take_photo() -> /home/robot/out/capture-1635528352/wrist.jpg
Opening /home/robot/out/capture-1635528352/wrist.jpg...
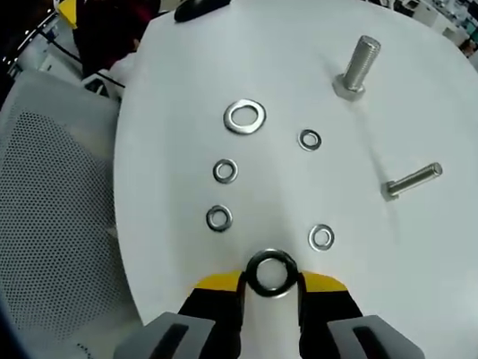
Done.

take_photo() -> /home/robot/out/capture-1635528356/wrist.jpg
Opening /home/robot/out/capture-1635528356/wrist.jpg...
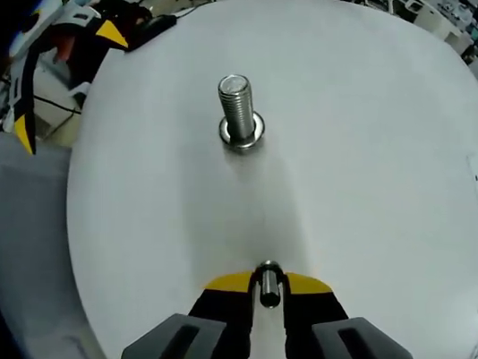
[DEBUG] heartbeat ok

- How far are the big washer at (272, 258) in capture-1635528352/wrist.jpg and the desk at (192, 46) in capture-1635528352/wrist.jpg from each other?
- 26.4 cm
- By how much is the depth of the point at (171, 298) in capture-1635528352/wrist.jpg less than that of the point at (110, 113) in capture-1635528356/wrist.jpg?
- 8.0 cm
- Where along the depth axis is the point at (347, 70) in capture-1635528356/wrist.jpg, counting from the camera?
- 17.6 cm
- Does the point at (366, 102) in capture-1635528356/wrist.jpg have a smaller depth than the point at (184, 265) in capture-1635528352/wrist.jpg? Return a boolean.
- false
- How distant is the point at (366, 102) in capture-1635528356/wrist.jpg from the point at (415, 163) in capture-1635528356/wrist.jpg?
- 8.7 cm
